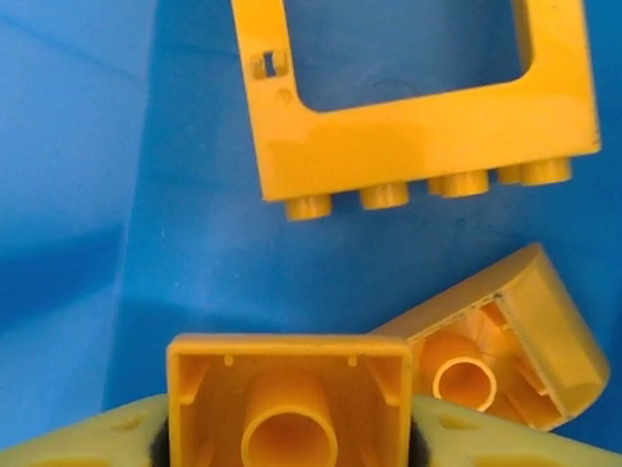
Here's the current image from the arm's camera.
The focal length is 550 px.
Q: Along the viewing direction, how far away is point (225, 324)?
A: approx. 14.3 centimeters
Q: Identify the one closer to the camera: point (197, 416) or point (406, 250).
A: point (197, 416)
Q: For the log: distance between point (225, 324) and point (401, 63)?
A: approx. 8.0 centimeters
Q: Camera-to-point (270, 39) range?
A: approx. 10.3 centimeters
